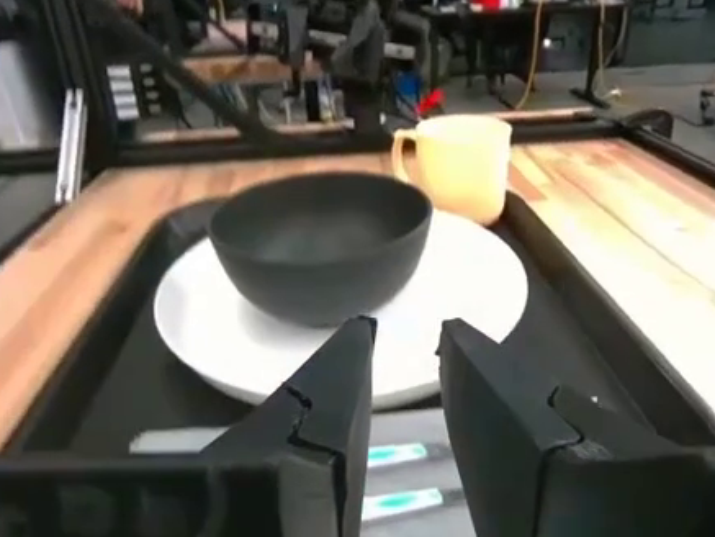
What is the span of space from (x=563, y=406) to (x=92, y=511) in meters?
0.056

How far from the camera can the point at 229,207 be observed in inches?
15.02

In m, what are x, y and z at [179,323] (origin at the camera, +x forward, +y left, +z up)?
(0.365, 0.121, -0.037)

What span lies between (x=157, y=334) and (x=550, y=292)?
291 millimetres

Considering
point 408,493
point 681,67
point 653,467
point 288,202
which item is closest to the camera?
point 653,467

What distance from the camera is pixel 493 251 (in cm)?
41.4

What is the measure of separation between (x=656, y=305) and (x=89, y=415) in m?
0.384

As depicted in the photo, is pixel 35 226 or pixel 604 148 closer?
pixel 35 226

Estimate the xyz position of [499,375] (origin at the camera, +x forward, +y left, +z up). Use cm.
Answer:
(7.9, -2.1, -1.6)

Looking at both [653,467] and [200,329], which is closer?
[653,467]

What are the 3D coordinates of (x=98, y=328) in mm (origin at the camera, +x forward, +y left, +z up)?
(357, 172, -39)

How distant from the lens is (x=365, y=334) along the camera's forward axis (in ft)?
0.319

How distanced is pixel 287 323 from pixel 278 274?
7.2 cm

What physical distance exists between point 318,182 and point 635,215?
0.321 metres

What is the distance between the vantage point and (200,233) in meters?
0.528

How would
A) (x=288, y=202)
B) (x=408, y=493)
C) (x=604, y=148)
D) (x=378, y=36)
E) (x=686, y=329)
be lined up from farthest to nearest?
(x=604, y=148)
(x=378, y=36)
(x=288, y=202)
(x=686, y=329)
(x=408, y=493)

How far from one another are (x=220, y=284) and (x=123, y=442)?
0.149 metres

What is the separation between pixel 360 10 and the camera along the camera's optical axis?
52.2 cm

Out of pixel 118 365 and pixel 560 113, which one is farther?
pixel 560 113

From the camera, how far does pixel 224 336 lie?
367 millimetres

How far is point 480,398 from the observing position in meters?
0.082

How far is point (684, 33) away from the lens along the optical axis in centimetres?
474.8

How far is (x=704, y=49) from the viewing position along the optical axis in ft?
15.736
